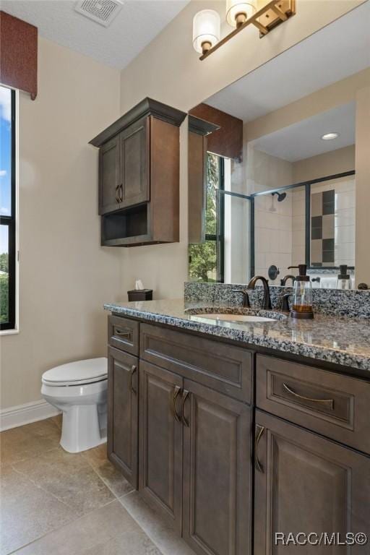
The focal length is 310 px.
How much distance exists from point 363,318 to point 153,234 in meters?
1.28

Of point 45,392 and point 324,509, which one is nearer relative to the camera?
point 324,509

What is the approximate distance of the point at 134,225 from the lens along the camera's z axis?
103 inches

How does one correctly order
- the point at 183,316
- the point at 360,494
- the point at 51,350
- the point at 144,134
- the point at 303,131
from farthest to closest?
the point at 51,350 > the point at 144,134 > the point at 303,131 > the point at 183,316 > the point at 360,494

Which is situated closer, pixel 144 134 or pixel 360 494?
pixel 360 494

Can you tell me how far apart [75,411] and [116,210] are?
4.63ft

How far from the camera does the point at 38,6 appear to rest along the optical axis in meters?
2.09

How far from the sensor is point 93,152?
265cm

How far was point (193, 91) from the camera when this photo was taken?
2008 mm

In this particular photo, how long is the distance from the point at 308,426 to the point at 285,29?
5.57 feet

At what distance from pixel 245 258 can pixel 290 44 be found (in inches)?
40.0

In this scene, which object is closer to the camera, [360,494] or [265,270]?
[360,494]

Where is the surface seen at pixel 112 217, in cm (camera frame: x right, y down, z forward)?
(-62, -52, 268)

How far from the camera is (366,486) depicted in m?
0.66

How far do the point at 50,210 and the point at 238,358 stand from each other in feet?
6.81

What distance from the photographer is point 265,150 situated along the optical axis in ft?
5.18

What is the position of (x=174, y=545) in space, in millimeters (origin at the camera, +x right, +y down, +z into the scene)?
(-42, 1083, 1265)

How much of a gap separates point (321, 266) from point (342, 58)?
2.77 feet

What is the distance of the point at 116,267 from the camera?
2.80m

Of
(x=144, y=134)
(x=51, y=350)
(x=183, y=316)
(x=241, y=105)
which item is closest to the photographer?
(x=183, y=316)

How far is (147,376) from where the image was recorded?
134 centimetres

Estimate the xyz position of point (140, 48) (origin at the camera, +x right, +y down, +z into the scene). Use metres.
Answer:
(-0.35, -1.81, 2.47)

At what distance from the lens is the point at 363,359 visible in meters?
0.65
